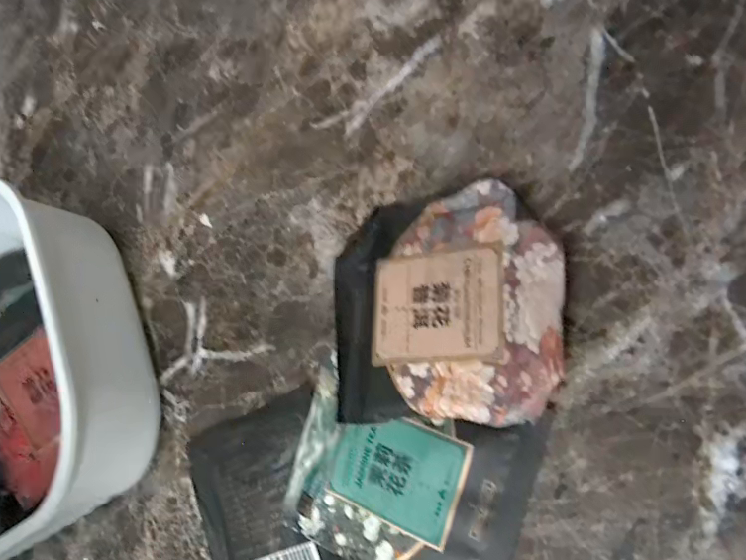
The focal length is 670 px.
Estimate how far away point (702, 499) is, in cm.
19.3
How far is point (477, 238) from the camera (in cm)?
23.0
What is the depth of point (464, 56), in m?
0.240
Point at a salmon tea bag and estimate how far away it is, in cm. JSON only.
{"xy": [468, 288], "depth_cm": 22.8}
